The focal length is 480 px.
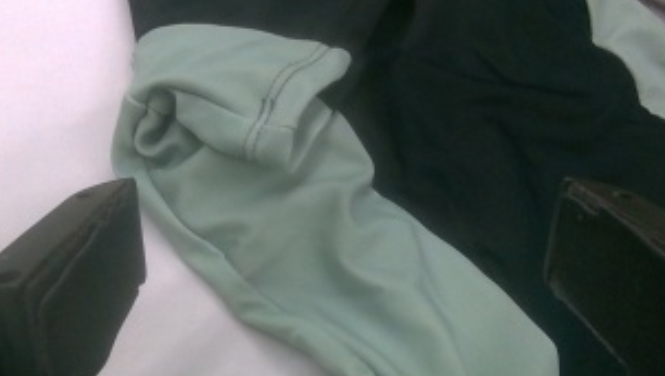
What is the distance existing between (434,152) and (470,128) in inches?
1.05

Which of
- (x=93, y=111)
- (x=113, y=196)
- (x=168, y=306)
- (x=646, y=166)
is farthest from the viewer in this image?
(x=646, y=166)

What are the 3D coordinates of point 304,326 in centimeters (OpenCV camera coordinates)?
(-0.9, 4.2, 14.6)

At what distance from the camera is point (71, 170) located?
6.55 inches

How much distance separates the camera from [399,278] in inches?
6.06

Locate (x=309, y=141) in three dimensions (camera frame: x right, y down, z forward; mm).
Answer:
(-8, -15, 157)

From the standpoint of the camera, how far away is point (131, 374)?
13.7 cm

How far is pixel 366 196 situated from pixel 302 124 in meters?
0.037

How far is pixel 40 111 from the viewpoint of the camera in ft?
0.579

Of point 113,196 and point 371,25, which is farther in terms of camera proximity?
point 371,25

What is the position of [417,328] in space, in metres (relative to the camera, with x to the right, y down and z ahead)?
(0.025, 0.042, 0.146)

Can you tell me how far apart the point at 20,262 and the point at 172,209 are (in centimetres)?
9.7

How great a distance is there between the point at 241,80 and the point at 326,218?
53mm

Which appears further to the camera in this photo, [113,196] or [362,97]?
[362,97]

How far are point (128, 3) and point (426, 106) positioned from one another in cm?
14.6

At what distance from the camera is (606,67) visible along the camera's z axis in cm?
27.6

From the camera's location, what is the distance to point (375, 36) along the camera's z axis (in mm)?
192

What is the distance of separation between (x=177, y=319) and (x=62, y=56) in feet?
0.419

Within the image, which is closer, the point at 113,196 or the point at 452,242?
the point at 113,196

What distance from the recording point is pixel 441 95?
0.733 ft

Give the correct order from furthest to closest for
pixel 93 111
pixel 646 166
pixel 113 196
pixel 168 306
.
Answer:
pixel 646 166
pixel 93 111
pixel 168 306
pixel 113 196

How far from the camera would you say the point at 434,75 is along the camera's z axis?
226mm

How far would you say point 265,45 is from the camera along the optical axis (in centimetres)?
16.6
